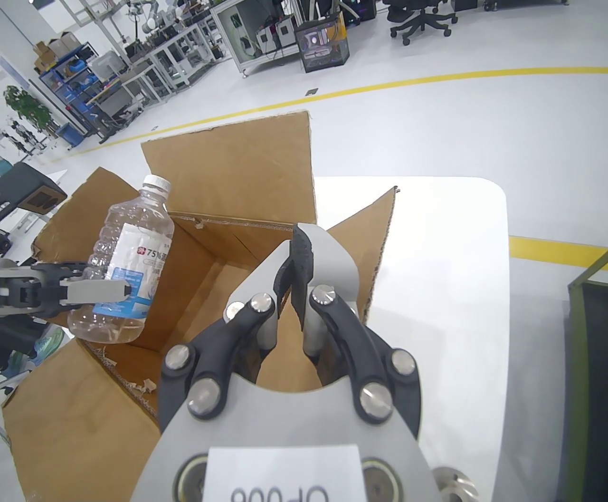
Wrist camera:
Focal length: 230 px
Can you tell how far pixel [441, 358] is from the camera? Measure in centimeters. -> Somewhere near 27.8 centimeters.
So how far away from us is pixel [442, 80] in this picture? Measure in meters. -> Estimated at 1.628 meters.
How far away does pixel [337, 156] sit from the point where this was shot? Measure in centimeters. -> Roughly 155.4 centimeters.
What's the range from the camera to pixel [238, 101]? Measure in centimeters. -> It's about 274.3 centimeters away.
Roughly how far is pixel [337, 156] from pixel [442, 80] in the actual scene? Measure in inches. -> They're about 41.4 inches apart.
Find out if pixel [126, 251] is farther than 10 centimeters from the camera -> Yes
